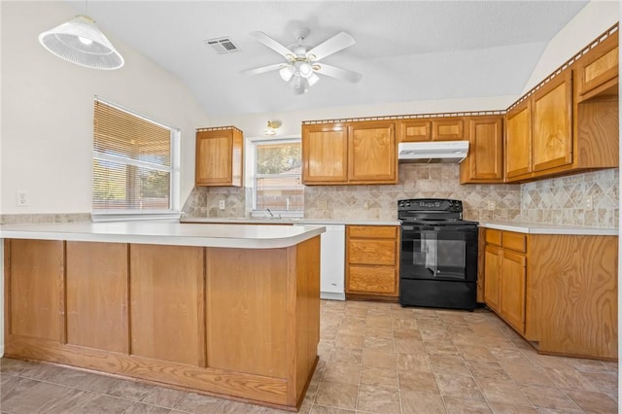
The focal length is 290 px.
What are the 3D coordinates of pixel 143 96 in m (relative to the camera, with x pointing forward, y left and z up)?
(3.31, 1.92, 1.26)

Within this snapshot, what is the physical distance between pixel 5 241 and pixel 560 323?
404 cm

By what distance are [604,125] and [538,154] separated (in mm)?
557

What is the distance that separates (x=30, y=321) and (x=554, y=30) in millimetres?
5082

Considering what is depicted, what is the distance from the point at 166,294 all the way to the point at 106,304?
1.52 feet

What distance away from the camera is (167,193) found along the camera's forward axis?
3.93 m

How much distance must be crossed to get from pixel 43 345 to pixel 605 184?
14.1ft

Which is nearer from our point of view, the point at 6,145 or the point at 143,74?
the point at 6,145

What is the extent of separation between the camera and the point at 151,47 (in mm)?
3186

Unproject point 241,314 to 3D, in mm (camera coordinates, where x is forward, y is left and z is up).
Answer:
(1597, 383, -592)

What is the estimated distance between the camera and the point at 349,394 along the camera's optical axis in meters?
1.67

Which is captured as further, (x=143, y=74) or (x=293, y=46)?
(x=143, y=74)

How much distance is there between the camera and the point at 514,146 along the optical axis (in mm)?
3131

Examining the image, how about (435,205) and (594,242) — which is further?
(435,205)

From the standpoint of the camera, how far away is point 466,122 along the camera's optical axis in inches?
137

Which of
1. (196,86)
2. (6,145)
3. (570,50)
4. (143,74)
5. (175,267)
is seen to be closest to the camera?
(175,267)

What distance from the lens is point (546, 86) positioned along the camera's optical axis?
248 centimetres

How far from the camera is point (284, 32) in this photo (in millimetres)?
2922

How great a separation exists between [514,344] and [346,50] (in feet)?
10.5

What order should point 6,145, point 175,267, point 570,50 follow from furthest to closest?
1. point 570,50
2. point 6,145
3. point 175,267

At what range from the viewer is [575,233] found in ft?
6.91

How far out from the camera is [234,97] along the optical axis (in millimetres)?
4199

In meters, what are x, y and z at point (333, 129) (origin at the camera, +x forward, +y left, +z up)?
(3.82, -0.30, 1.02)
